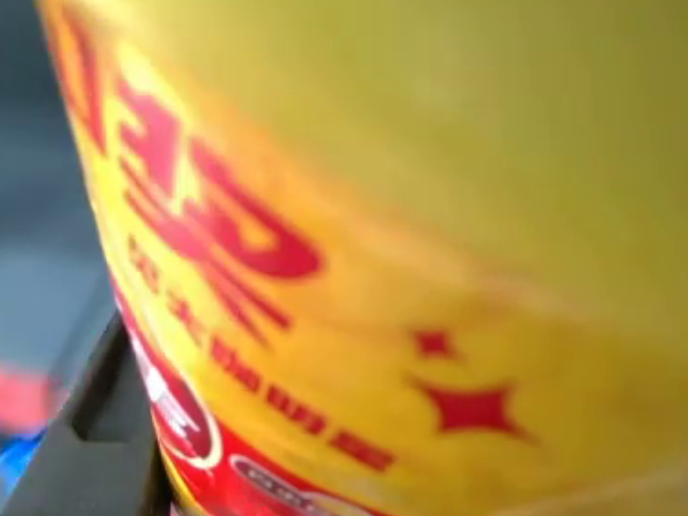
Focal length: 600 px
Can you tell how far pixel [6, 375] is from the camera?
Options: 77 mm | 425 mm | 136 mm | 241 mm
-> 425 mm
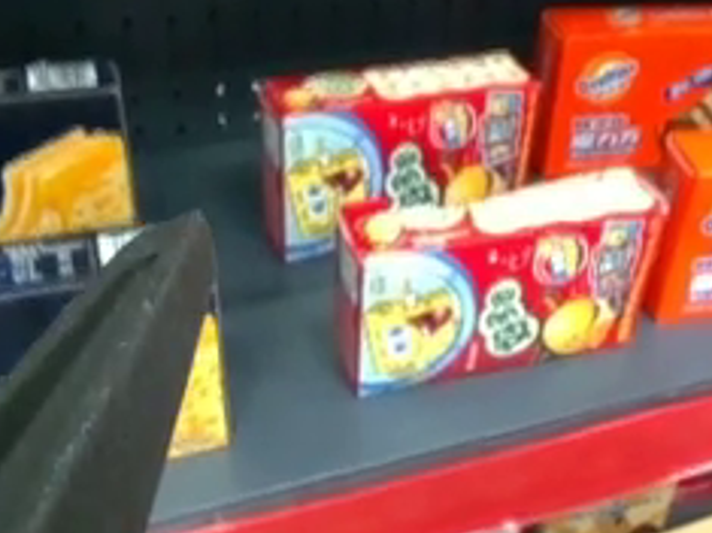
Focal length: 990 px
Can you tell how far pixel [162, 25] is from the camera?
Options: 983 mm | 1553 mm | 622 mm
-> 622 mm
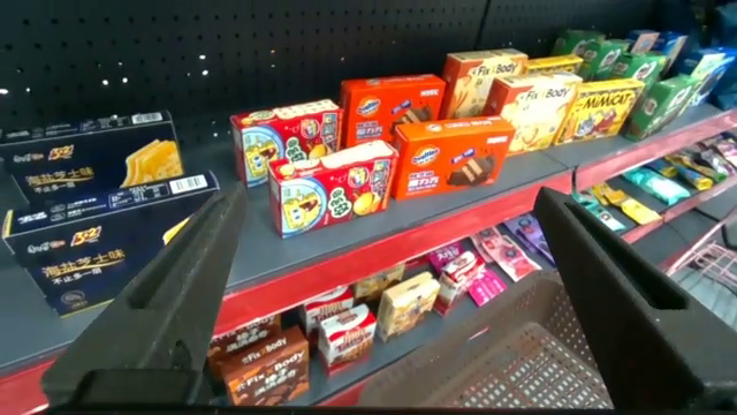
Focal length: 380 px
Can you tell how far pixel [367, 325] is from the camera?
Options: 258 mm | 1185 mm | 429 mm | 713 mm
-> 713 mm
